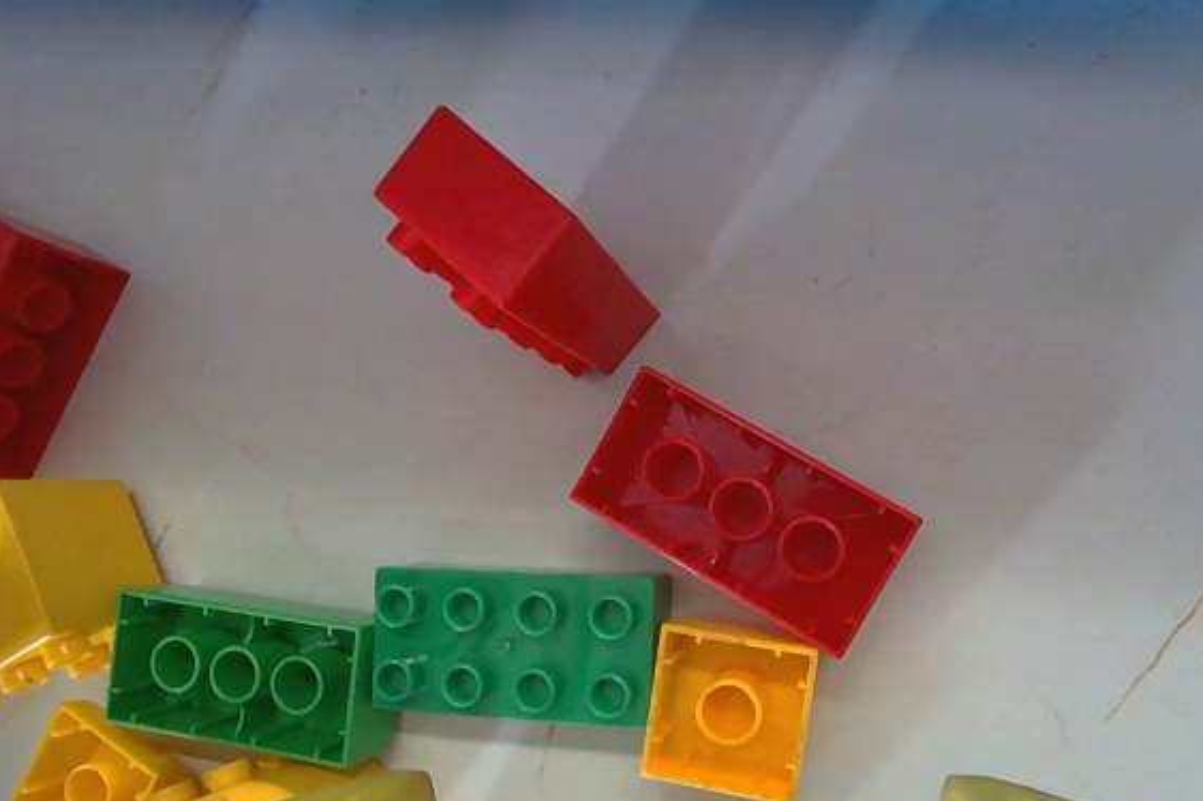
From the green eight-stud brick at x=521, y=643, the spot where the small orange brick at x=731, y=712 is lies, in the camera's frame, 44 mm right, 13 mm down and 5 mm back.
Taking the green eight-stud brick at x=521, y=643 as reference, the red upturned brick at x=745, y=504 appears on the right side in the photo.
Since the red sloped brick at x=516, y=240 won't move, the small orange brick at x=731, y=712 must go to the left in the image to meet it.
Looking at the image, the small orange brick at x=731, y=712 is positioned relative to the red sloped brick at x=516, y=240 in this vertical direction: down.
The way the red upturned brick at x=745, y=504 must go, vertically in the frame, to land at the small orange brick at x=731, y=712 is down.
